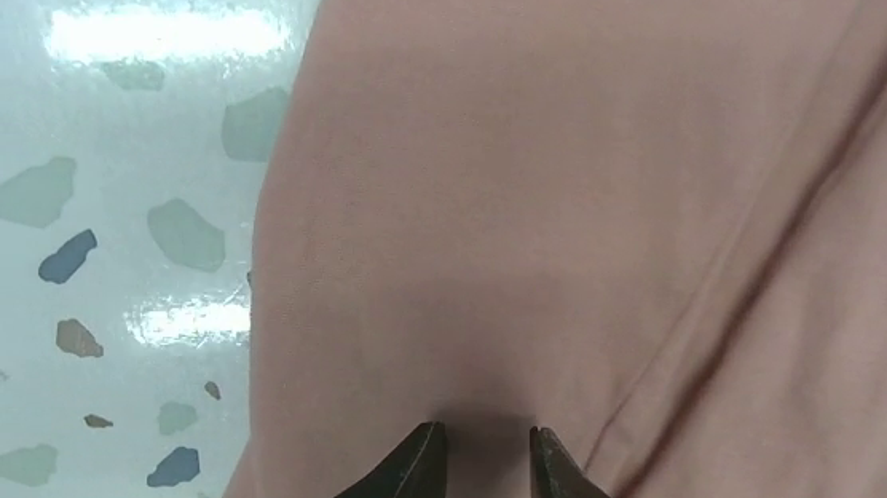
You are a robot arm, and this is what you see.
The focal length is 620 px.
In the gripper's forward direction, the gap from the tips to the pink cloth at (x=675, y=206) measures 4.2 cm.
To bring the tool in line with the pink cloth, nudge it right.
